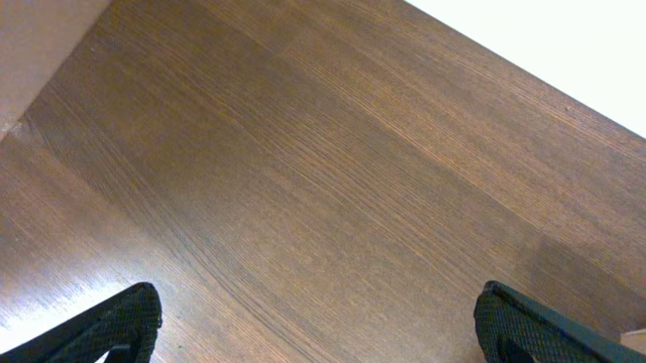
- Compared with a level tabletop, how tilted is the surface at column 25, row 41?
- ~89°.
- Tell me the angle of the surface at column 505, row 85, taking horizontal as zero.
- ~0°.
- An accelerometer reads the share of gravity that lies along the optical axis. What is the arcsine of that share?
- ~80°.
